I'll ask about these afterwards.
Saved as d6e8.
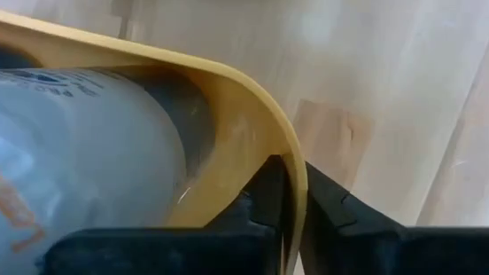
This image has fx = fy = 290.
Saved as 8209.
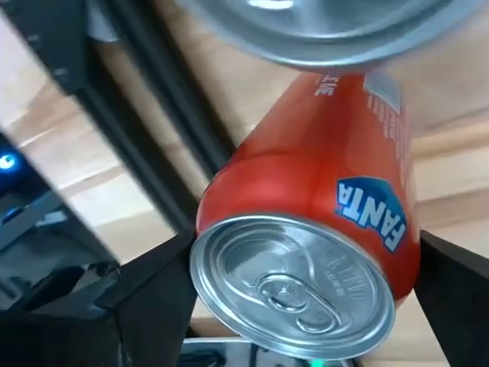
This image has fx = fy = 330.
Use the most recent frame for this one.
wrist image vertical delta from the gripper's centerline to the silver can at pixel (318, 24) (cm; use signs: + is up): 6.1
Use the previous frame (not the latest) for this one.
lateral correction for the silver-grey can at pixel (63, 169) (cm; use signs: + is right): -5.3
